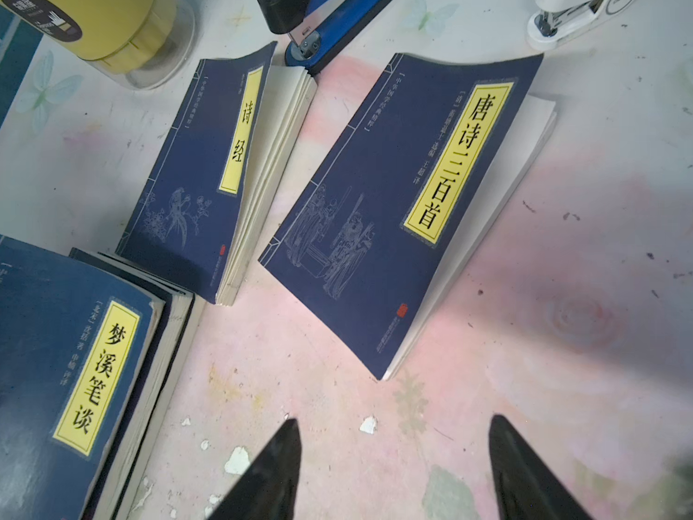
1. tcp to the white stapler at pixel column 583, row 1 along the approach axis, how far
around 177 mm
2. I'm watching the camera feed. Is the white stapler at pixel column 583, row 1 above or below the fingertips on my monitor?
above
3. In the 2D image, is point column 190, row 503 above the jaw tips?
no
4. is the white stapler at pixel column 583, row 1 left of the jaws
no
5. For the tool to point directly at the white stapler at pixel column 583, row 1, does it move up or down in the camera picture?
up
